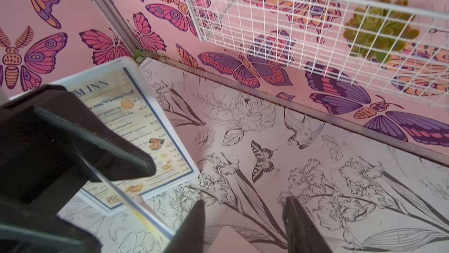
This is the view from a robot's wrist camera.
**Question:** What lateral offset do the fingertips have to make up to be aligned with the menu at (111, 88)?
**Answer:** left 21.7 centimetres

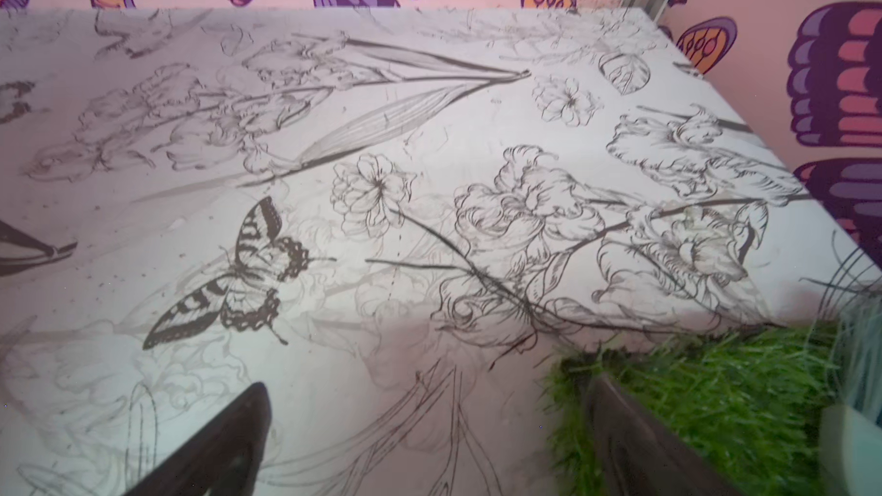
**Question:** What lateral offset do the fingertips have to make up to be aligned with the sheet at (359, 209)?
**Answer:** left 4.6 centimetres

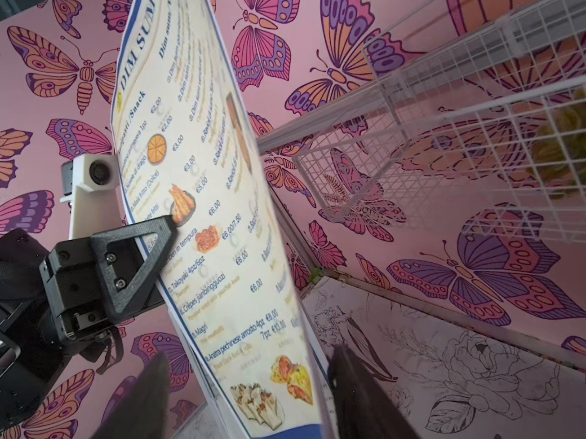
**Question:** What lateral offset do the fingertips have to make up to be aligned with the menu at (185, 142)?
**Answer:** left 4.6 centimetres

